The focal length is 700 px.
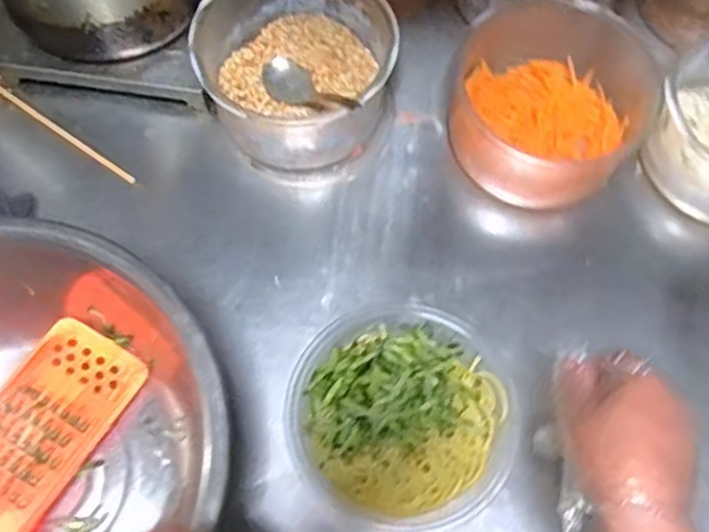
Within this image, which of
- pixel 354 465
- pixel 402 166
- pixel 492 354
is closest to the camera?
pixel 354 465

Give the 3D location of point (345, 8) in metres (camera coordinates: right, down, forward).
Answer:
(-0.009, -0.241, 0.667)

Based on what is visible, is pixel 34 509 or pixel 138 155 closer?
pixel 34 509

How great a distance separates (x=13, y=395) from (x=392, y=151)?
38.8 centimetres

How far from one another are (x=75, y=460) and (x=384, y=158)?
0.37 metres

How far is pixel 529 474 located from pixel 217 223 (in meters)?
0.35

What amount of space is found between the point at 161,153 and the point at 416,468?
39.3 centimetres

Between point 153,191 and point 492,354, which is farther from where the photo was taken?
point 153,191

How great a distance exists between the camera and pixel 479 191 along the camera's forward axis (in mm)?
654

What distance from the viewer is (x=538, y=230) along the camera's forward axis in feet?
2.13

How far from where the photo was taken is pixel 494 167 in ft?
2.14

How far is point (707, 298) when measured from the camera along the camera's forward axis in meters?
0.61

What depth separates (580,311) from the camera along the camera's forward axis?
608 millimetres

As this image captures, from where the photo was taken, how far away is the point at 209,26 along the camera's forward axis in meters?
0.65

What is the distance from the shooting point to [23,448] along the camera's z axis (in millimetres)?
530

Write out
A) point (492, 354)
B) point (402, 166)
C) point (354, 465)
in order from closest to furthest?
1. point (354, 465)
2. point (492, 354)
3. point (402, 166)

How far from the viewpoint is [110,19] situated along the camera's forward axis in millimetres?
626

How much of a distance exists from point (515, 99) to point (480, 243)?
0.15 meters

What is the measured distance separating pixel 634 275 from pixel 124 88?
1.686 ft

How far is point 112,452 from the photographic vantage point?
56.4 cm

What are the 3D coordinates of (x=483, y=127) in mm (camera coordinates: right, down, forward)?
(120, -129, 657)

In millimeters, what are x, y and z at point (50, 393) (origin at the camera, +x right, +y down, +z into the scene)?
(-239, 100, 549)

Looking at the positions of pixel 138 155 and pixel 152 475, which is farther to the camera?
pixel 138 155
